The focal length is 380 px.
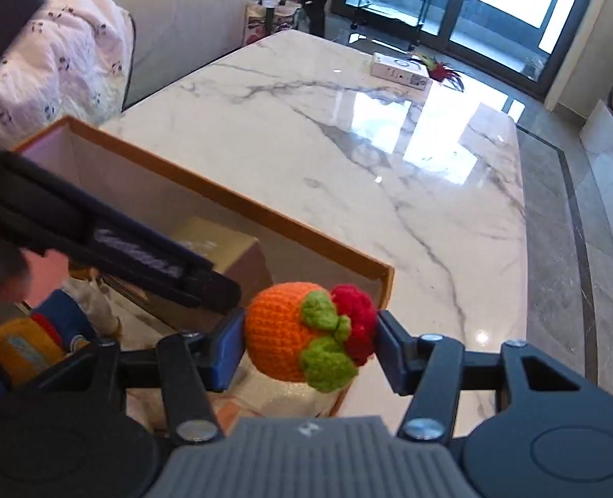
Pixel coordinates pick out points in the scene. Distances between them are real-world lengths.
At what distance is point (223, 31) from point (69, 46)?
0.69m

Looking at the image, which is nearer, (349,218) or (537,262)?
(349,218)

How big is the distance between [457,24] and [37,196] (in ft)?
9.39

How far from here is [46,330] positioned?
20.9 cm

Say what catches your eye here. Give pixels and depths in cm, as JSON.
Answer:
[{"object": "white carton", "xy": [401, 71], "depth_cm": 69.9}, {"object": "orange crocheted fruit", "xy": [287, 331], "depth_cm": 11.9}, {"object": "sofa", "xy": [173, 2], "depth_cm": 95.9}]

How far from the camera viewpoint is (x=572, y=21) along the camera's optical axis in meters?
1.73

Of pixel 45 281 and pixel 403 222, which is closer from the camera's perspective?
pixel 45 281

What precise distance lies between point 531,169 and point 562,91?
43.73 inches

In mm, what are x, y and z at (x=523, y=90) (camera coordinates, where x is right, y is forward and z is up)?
(1500, 2203, 1076)

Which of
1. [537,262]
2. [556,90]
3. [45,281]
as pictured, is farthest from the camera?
[556,90]

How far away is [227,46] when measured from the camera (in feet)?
4.16

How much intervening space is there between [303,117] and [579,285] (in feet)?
3.50

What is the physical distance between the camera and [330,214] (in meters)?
0.43

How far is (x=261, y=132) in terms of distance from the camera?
0.51 m

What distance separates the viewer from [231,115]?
20.55 inches

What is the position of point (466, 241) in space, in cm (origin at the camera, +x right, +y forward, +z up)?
(19.2, 43.9, 0.7)

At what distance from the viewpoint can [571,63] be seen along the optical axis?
184.3cm

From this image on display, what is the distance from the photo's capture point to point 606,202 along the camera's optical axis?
4.607 ft
